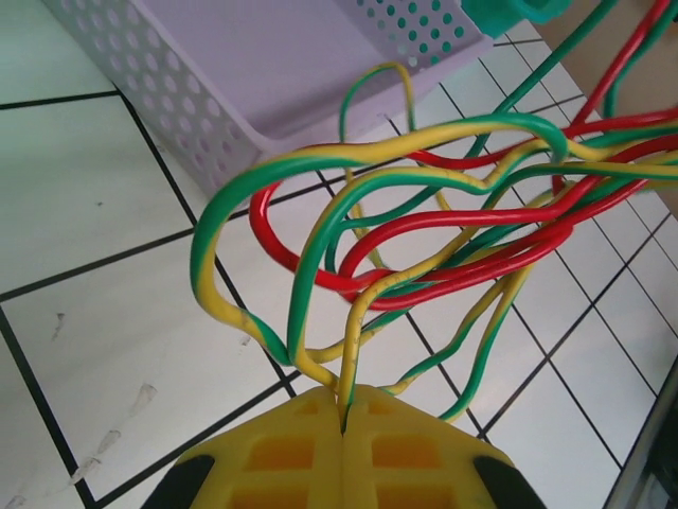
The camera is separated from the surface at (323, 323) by 0.255 m.
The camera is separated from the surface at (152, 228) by 0.230 m.
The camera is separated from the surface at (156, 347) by 0.207 m.
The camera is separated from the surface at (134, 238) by 0.223 m.
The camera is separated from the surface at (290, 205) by 0.279 m.
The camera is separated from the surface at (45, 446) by 0.172 m.
